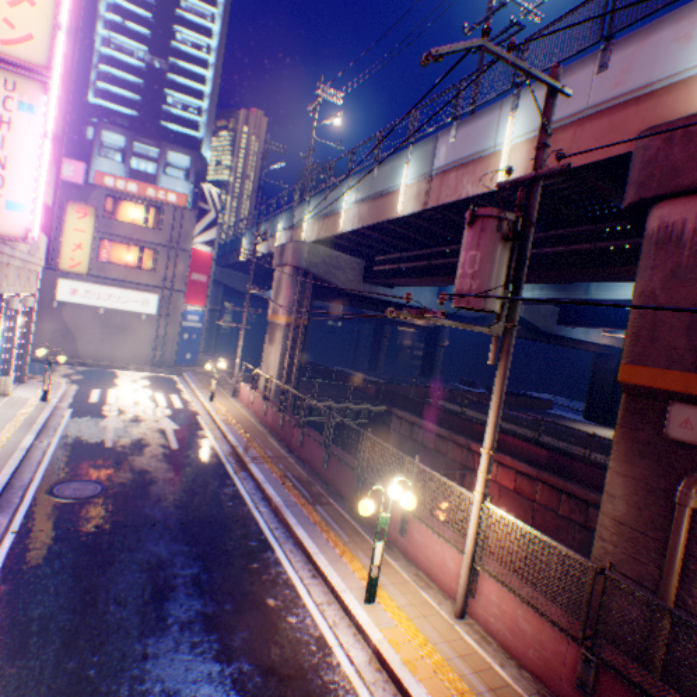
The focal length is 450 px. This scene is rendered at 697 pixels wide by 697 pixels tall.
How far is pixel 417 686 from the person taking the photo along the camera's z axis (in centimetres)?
646

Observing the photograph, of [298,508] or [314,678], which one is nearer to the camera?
[314,678]

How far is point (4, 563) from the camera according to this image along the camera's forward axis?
8057mm

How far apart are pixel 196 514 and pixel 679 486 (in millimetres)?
9984

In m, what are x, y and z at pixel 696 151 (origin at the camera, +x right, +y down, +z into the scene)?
(5.53, -3.13, 7.12)

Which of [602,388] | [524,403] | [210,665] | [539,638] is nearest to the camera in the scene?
[210,665]

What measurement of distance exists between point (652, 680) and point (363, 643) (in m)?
4.11

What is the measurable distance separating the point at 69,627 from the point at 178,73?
65.1 meters

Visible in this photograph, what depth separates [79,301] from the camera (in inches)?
1184

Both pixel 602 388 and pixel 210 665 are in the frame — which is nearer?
pixel 210 665

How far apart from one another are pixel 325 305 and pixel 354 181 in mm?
33296

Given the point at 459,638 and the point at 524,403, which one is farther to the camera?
the point at 524,403

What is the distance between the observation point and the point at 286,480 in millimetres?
13815

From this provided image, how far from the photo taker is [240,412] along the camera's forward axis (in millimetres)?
22283

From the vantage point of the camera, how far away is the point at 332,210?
22.2 meters

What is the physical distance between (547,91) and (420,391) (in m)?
31.3

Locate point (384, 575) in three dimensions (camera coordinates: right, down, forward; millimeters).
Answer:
(740, 4708, 9284)

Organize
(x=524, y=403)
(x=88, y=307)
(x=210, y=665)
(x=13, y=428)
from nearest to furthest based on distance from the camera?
(x=210, y=665) → (x=13, y=428) → (x=88, y=307) → (x=524, y=403)

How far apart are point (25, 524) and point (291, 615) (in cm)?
609

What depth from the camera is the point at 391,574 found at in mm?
9386

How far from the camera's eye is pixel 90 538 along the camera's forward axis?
9307 millimetres

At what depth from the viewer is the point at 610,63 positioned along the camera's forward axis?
9.55 m

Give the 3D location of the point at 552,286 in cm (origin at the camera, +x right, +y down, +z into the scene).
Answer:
(946, -291, 2081)
